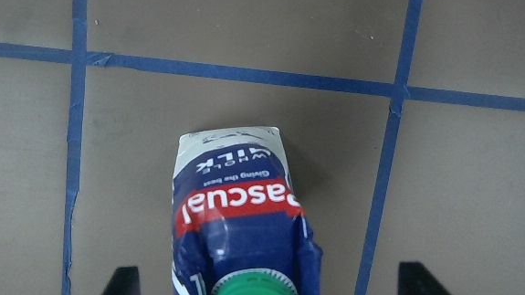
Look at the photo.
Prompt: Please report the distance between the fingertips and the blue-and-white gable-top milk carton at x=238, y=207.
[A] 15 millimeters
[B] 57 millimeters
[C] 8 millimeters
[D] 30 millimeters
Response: [D] 30 millimeters

